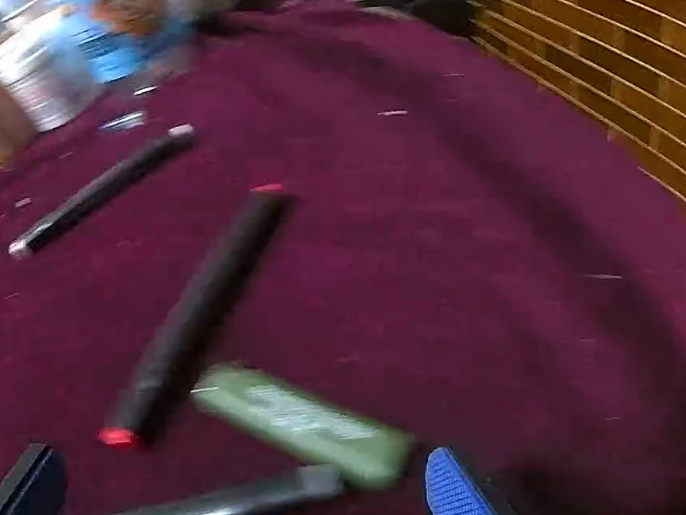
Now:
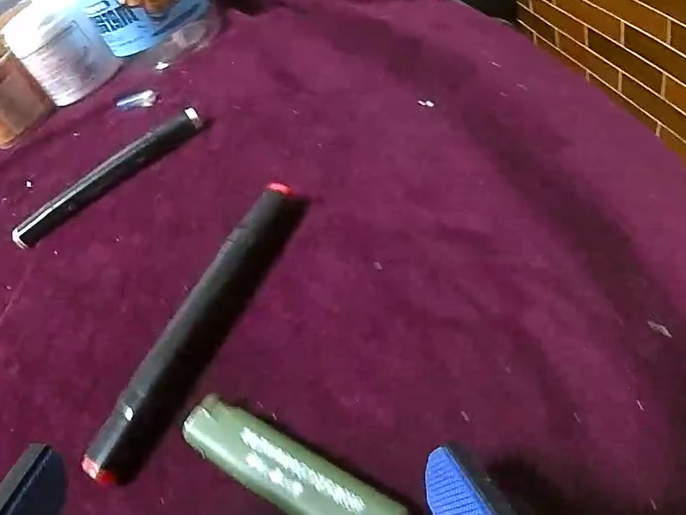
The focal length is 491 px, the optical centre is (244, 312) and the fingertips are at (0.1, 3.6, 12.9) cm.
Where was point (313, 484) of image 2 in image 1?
[321, 424]
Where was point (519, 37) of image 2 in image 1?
[479, 53]
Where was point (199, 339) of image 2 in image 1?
[202, 319]
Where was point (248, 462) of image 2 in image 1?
[260, 413]
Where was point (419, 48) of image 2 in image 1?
[390, 67]
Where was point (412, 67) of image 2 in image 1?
[384, 83]
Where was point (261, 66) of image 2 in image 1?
[243, 86]
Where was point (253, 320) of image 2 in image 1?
[252, 302]
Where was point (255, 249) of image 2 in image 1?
[250, 241]
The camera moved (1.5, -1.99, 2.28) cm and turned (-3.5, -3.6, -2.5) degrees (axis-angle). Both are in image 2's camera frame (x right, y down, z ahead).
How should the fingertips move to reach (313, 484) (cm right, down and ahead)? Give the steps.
Match in image 1: (321, 424)
Lens distortion: small
Corrected for the turn = (321, 424) rotated by (3.5, 3.6, 2.5) degrees = (347, 398)
Parallax in y = 398 − 484 = -86 px
Pixels from centre = 398 − 312 = 86 px
Depth = (focal length × move down − pixels from centre × move ahead) ÷ parallax = (491 × (-1.99) − 86 × 2.28) ÷ (-86) = (-977.09 − 196.08) ÷ (-86) = -1173.17 ÷ (-86) = 13.6 cm
Right of the camera ≈ 2.0 cm
Down from the camera ≈ 5.0 cm
Offset = (right, down, depth) − fingertips = (2.0, 5.0, 13.6) − (0.1, 3.6, 12.9) = (1.9, 1.4, 0.7) cm
Between the fingers? maybe
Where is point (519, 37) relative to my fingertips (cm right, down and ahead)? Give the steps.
Match in image 1: (479, 53)
Lens distortion: too large to triangulate
Estimated depth ≈ 19.9 cm
Right of the camera ≈ 14.5 cm
Down from the camera ≈ -14.5 cm
Offset = (right, down, depth) − fingertips = (14.5, -14.5, 19.9) − (0.1, 3.6, 12.9) = (14.4, -18.1, 7.0) cm
Between the fingers? no
